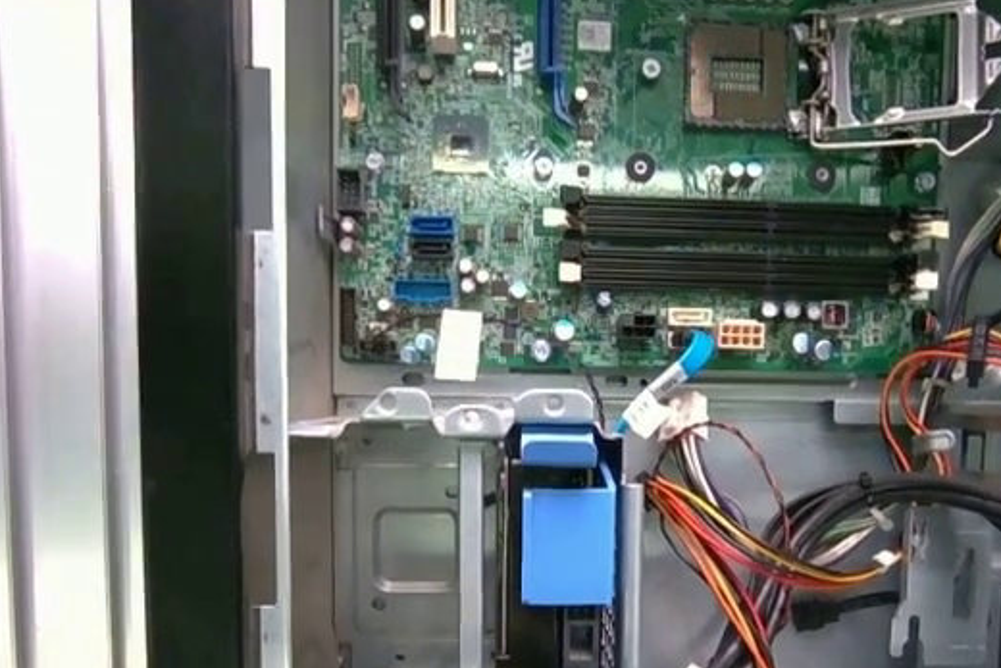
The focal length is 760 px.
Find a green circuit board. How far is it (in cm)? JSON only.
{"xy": [472, 149], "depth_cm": 29.7}
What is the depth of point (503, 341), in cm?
30.3
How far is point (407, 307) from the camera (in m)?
0.297
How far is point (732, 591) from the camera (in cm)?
26.3
